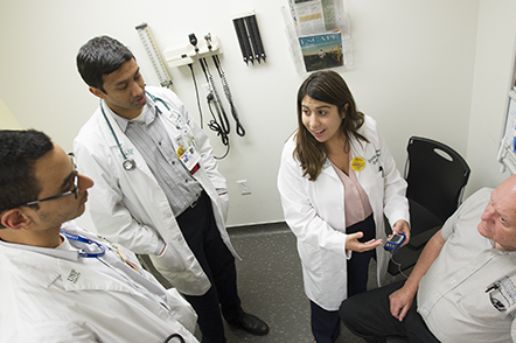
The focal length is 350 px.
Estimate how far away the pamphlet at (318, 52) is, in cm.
200.6
